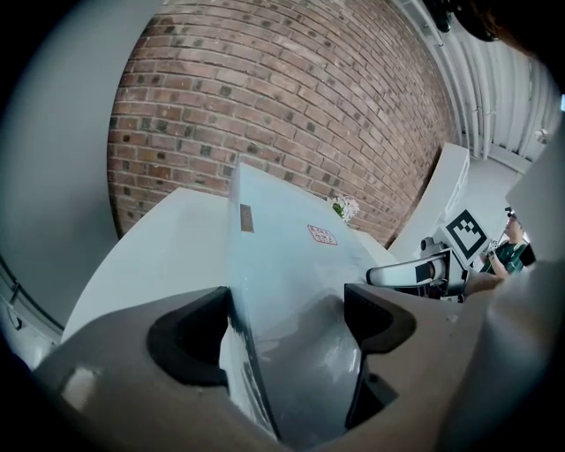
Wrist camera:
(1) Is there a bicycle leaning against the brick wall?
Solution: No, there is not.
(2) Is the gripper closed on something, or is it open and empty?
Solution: The gripper appears to be closed around a pale, glossy, flat-sided object.
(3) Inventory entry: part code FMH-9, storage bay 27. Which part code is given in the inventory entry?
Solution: The part code given in the entry is FMH-9.
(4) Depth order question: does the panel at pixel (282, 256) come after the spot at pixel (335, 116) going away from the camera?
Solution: No.
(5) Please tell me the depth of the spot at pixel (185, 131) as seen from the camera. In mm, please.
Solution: Approx. 360mm.
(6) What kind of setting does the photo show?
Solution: The photo shows an indoor space with a brick wall and a white surface in front of it.
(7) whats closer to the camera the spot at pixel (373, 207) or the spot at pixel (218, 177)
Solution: The spot at pixel (218, 177).
